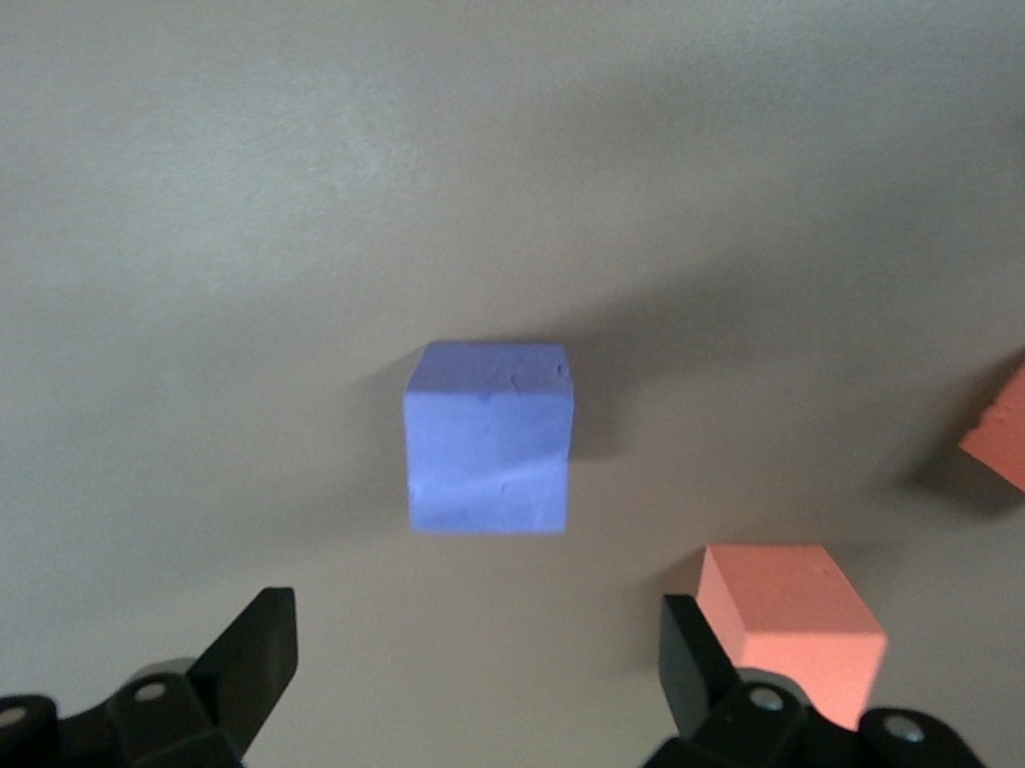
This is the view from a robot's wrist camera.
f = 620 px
Measured point to point, the blue block at (489, 407) and the orange cube at (785, 615) are 16 centimeters apart.
The orange cube at (785, 615) and the blue block at (489, 407) differ in depth, and the closer of them is the blue block.
The physical width of the blue block at (489, 407) comes out to 6 centimeters.
